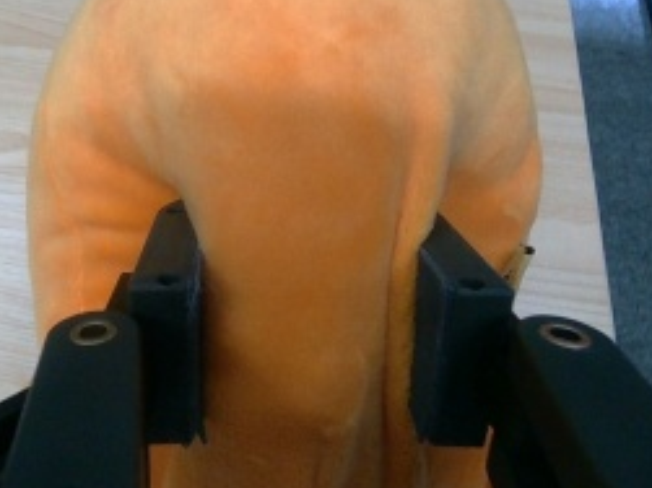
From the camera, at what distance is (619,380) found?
6.8cm

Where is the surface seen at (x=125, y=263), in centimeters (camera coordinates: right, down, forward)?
(-3.4, 0.3, 9.3)

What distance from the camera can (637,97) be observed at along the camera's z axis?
1118mm

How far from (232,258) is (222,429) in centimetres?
2.7

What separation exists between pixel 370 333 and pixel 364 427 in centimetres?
1.5

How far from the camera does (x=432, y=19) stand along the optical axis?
85 millimetres

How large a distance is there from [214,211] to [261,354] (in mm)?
22

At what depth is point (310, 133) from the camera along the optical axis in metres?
0.076

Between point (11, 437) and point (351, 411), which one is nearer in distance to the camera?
point (11, 437)

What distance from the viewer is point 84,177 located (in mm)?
86

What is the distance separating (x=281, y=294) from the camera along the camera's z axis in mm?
81

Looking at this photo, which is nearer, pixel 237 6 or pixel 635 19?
pixel 237 6

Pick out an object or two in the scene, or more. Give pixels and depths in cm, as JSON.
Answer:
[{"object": "plush toy", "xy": [300, 128], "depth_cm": 7.5}]

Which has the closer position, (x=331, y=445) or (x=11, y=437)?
(x=11, y=437)

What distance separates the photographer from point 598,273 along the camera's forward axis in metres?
0.219

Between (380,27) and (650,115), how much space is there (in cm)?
118.4

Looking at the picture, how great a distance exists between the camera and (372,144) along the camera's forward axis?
0.078 m

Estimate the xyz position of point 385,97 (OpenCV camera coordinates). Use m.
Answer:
(0.008, -0.020, 0.078)
